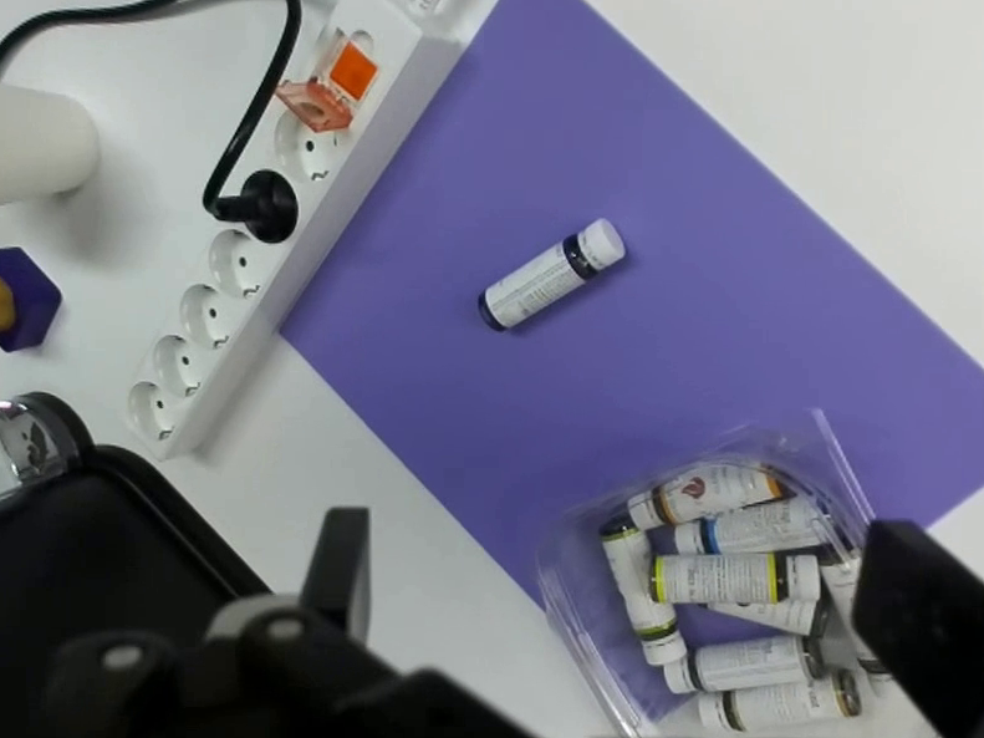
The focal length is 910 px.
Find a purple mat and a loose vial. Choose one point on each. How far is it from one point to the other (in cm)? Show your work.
Purple mat: pixel (717, 327), depth ≈ 45.0 cm
Loose vial: pixel (547, 280), depth ≈ 45.9 cm
Gap in the image plane ≈ 8.6 cm
Depth gap = 45.9 - 45.0 = 0.9 cm
Distance = sqrt(gap in the image plane^2 + depth gap^2) = sqrt(8.6^2 + 0.9^2) = 8.6 cm
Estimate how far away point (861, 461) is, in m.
0.438
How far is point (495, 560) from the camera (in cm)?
55.0
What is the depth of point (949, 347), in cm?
40.7
